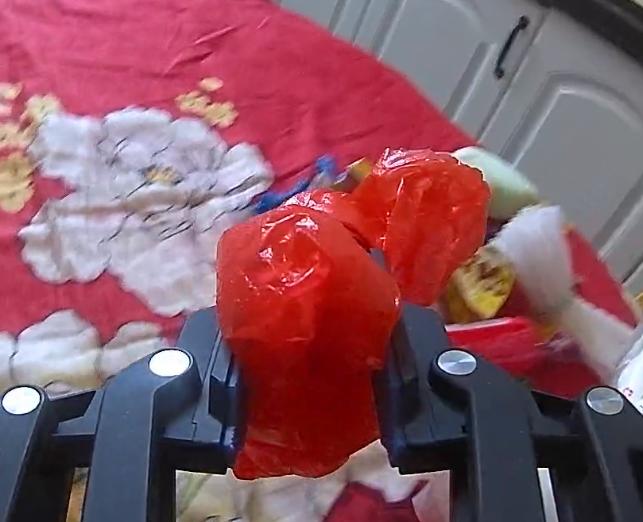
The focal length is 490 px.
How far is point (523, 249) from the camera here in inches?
11.24

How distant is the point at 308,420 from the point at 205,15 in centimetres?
48.3

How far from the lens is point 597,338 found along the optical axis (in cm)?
28.7

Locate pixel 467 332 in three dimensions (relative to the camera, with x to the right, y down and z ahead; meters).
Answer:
(0.072, 0.038, 0.237)

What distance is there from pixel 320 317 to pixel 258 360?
1.5cm

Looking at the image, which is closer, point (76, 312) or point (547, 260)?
point (76, 312)

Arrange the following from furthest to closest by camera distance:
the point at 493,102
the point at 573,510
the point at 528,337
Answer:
the point at 493,102, the point at 528,337, the point at 573,510

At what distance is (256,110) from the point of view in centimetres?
37.2

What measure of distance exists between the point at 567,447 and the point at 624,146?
0.80 metres

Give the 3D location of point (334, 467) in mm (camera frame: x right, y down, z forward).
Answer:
(3, 49, 108)

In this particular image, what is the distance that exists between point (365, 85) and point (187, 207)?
267 mm

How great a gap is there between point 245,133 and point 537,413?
311 millimetres

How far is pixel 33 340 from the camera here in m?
0.18

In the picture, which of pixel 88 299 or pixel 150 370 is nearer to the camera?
pixel 150 370

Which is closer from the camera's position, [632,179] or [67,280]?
[67,280]

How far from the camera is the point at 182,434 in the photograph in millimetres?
74

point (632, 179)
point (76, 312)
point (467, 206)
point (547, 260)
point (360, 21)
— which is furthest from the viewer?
point (360, 21)

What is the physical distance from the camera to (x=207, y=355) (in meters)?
0.09

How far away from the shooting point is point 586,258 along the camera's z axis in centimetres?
39.0

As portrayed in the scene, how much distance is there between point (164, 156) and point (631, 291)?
802mm

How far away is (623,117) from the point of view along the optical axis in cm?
67.5

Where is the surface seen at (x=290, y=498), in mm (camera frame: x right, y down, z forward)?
(-12, 99, 186)

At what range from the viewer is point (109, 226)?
0.24 metres
